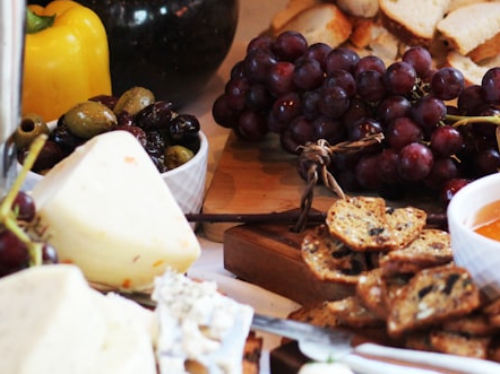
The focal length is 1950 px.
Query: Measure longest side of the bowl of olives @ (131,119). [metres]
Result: 0.12m
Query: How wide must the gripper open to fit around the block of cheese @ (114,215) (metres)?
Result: 0.09m
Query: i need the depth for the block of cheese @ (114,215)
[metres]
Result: 1.05m
